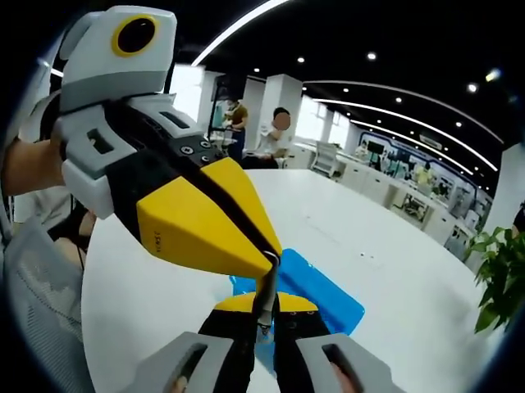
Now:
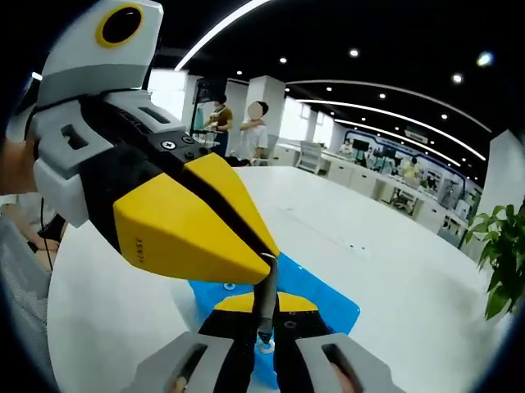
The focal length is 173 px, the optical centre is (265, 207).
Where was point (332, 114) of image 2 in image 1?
[348, 114]
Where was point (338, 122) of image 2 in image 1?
[354, 123]
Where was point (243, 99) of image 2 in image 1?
[260, 97]
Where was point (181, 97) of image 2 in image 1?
[198, 92]
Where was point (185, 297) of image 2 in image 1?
[223, 295]
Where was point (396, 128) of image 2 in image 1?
[411, 133]
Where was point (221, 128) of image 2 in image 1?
[236, 126]
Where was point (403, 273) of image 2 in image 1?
[404, 281]
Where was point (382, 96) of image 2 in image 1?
[398, 100]
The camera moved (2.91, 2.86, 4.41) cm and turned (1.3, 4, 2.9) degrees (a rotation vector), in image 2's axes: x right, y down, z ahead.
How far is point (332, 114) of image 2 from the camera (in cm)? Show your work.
Match in image 1: (348, 114)
Lens distortion: too large to triangulate
Depth ~ 479.8 cm
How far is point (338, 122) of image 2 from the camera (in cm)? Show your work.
Match in image 1: (354, 123)
Lens distortion: too large to triangulate
Depth ~ 486.4 cm
